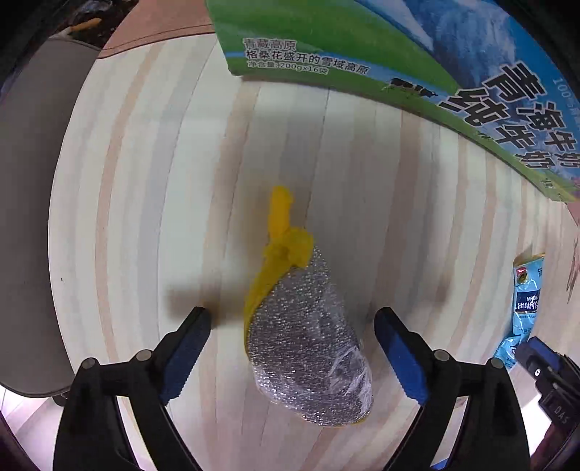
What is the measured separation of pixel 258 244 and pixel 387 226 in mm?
60

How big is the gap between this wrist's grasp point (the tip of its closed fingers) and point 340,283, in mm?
42

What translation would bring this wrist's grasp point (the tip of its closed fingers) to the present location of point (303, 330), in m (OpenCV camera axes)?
(0.005, -0.003, -0.051)

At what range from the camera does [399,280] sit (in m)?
0.102

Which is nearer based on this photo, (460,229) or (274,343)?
(274,343)

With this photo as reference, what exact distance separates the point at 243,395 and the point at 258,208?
10.5cm

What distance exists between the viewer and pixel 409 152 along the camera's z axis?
93 mm

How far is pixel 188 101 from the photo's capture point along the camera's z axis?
3.29 inches

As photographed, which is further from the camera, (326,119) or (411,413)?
(411,413)

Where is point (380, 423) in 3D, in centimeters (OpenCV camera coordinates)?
(6.7, 13.4, 11.9)

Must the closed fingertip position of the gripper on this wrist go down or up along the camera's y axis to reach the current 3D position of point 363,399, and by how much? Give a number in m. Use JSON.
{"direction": "down", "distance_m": 0.038}

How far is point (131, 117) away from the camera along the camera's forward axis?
8.2 cm

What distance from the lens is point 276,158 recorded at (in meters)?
0.090

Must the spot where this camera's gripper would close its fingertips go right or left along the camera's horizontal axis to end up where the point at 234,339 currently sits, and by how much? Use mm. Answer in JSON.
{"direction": "left", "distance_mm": 28}

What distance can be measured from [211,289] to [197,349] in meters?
0.029

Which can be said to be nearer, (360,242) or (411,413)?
(360,242)

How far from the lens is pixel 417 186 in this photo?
96 mm

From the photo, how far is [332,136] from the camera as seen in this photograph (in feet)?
0.295

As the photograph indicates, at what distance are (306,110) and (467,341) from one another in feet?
0.601

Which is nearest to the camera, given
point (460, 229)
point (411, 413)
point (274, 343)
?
point (274, 343)

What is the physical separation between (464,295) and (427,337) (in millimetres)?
37

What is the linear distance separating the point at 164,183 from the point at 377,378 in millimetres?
160

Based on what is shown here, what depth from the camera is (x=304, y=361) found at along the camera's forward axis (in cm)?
8.0

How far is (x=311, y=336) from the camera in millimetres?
80

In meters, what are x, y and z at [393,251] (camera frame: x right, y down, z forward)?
(0.049, 0.002, 0.100)

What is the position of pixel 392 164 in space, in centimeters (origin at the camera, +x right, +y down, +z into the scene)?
(4.8, -3.9, 9.3)

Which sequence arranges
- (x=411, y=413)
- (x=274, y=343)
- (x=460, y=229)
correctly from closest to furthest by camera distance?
(x=274, y=343) < (x=460, y=229) < (x=411, y=413)
